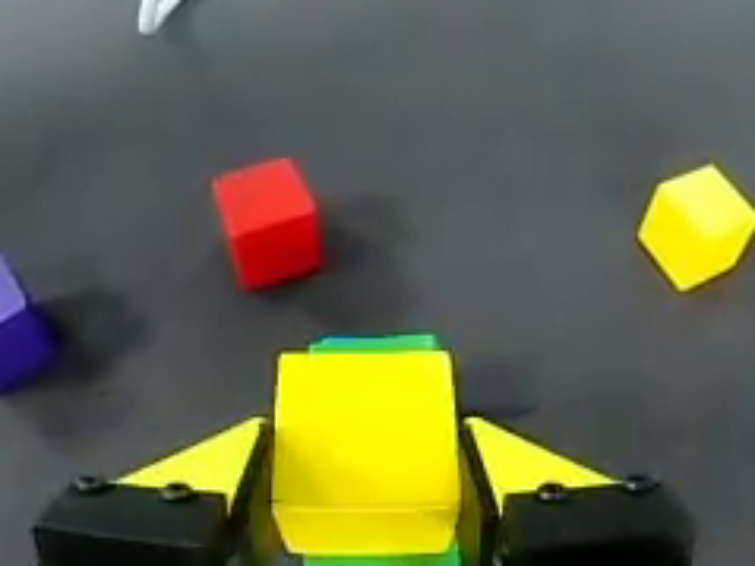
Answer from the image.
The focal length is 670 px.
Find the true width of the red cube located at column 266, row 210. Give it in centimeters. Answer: 3.2 cm
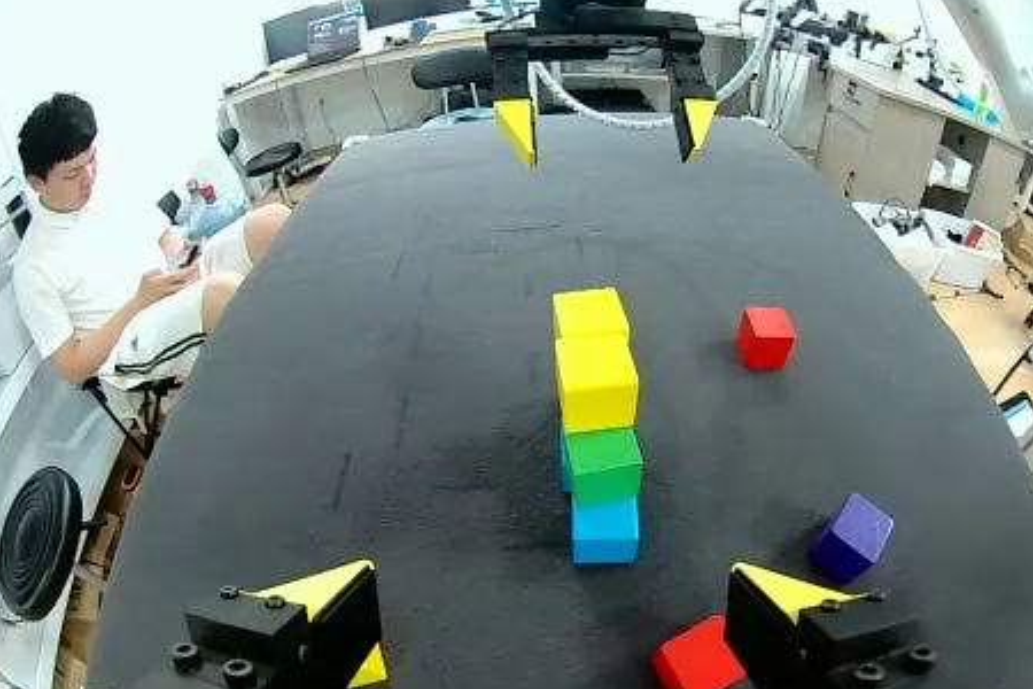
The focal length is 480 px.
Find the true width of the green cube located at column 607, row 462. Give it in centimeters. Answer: 3.1 cm
